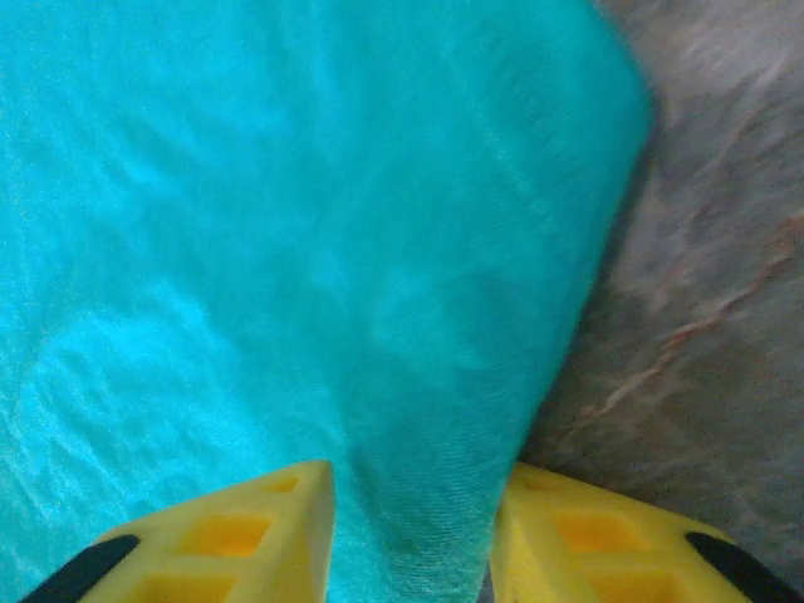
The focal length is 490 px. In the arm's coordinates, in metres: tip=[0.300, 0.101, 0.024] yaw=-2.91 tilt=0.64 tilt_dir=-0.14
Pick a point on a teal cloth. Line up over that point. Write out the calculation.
Teal cloth: at (303, 229)
Going straight down, the gripper lands at: (409, 482)
Error right in the picture ≈ -0.030 m
Error up in the picture ≈ 0.046 m
Picture right, in the arm's axes = (cos(yaw), sin(yaw)) = (cos(-2.91), sin(-2.91)) = (-0.973, -0.230)
Picture up, in the arm's axes = (-sin(yaw), cos(yaw)) = (0.230, -0.973)
Move = error right × picture right + error up × picture up = -0.030 × (-0.973, -0.230) + 0.046 × (0.230, -0.973) = (0.040, -0.038) m
New position = tip + move = (0.300, 0.101) + (0.040, -0.038) = (0.340, 0.063) m
Distance to move = √(0.040² + (-0.038)²) = 0.055 m
Lined up to begin with (within 0.02 m)? 0.055 ≥ 0.02, so no
